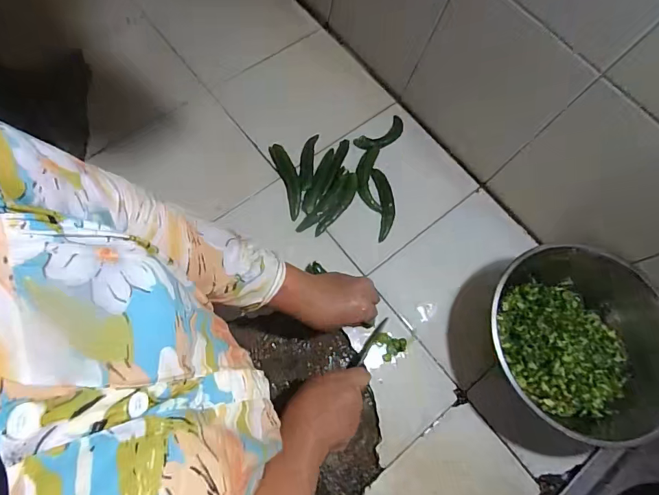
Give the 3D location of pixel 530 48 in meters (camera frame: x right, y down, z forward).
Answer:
(0.271, -0.274, 0.599)

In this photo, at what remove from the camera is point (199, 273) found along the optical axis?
398 mm

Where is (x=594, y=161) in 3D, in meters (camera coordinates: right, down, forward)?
(0.406, -0.134, 0.689)

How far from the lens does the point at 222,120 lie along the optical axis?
0.677 meters

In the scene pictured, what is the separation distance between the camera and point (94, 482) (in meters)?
0.176

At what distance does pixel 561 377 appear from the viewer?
0.556 metres

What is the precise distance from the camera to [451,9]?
571 millimetres

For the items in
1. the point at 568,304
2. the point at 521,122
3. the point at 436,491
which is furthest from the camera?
the point at 521,122

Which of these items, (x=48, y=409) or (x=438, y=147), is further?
(x=438, y=147)

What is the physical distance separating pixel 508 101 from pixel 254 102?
42.4cm

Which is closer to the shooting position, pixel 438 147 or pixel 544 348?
pixel 544 348

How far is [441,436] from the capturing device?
0.555 meters

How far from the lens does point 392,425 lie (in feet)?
1.807

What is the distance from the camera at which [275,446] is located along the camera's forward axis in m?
0.368

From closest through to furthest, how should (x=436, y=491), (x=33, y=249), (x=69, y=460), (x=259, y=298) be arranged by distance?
(x=69, y=460)
(x=33, y=249)
(x=259, y=298)
(x=436, y=491)

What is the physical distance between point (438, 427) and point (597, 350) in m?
0.230

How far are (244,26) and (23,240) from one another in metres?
0.622

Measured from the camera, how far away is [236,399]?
33.4 cm

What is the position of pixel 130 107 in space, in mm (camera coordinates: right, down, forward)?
(-336, -235, 652)

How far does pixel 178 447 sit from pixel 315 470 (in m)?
0.242

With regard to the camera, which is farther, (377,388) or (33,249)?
(377,388)

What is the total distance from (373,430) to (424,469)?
0.075 m

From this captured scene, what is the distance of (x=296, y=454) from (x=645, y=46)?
0.709 m
